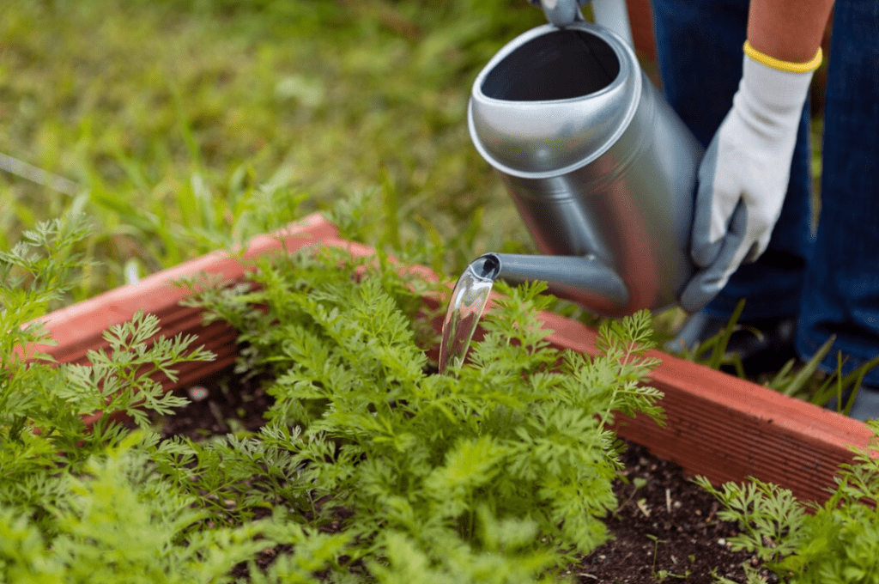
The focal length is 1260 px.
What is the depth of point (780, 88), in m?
1.081
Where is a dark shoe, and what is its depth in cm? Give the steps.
Pixel: (742, 341)
Endpoints: (666, 343), (793, 347)
Apparent span = sqrt((793 - 666)^2 + (347 - 343)^2) = 127 px
Real span ≈ 13.6 cm
Depth = focal length * real span / apparent span = 1260 * 13.6 / 127 = 134.9 cm
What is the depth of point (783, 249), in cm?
133.1
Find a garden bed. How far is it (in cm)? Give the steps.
Pixel: (694, 393)
Endpoints: (53, 313), (866, 442)
Apparent span = sqrt((866 - 53)^2 + (442 - 313)^2) = 823 px
Real span ≈ 70.9 cm
Depth = focal length * real span / apparent span = 1260 * 70.9 / 823 = 108.5 cm
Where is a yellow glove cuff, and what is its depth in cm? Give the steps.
Pixel: (784, 63)
Endpoints: (744, 52), (819, 66)
Apparent span = sqrt((819 - 744)^2 + (66 - 52)^2) = 76 px
Real span ≈ 6.5 cm
Depth = focal length * real span / apparent span = 1260 * 6.5 / 76 = 107.8 cm
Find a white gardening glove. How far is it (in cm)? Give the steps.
Pixel: (743, 176)
Endpoints: (696, 311), (783, 63)
Apparent span = sqrt((783 - 696)^2 + (311 - 63)^2) = 263 px
Real span ≈ 23.4 cm
Depth = focal length * real span / apparent span = 1260 * 23.4 / 263 = 112.1 cm
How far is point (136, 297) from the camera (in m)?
1.161
